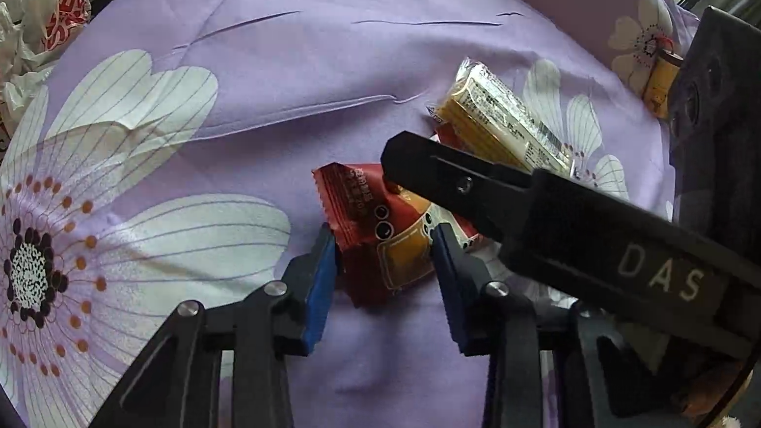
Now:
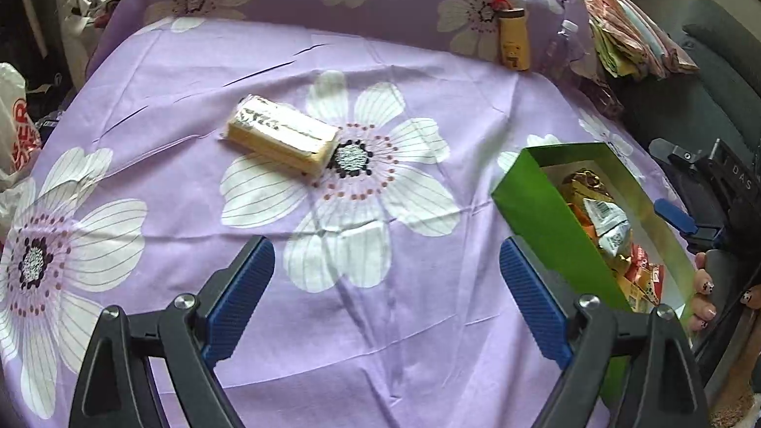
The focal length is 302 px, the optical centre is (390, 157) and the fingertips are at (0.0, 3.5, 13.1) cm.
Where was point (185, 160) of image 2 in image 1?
[373, 144]
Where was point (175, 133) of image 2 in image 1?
[359, 83]
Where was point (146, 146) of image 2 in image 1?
[297, 93]
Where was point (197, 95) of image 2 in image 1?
[387, 24]
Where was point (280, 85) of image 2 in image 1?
[501, 56]
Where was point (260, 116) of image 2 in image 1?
[495, 104]
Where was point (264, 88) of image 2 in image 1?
[485, 53]
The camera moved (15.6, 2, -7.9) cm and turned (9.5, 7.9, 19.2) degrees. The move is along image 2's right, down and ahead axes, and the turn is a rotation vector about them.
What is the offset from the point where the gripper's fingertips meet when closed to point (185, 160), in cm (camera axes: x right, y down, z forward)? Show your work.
Match in image 1: (373, 144)
Lens distortion: too large to triangulate
Depth by eye ≈ 22.5 cm
Right of the camera ≈ -18.3 cm
Down from the camera ≈ 0.3 cm
From the fingertips = (right, down, depth) - fingertips = (-18.3, 0.3, 22.5) - (0.0, 3.5, 13.1) = (-18.3, -3.2, 9.4) cm
Between the fingers? no
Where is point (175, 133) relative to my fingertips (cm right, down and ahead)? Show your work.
Match in image 1: (359, 83)
Lens distortion: too large to triangulate
Depth by eye ≈ 22.9 cm
Right of the camera ≈ -20.1 cm
Down from the camera ≈ -2.2 cm
From the fingertips = (right, down, depth) - fingertips = (-20.1, -2.2, 22.9) - (0.0, 3.5, 13.1) = (-20.1, -5.7, 9.8) cm
Between the fingers? no
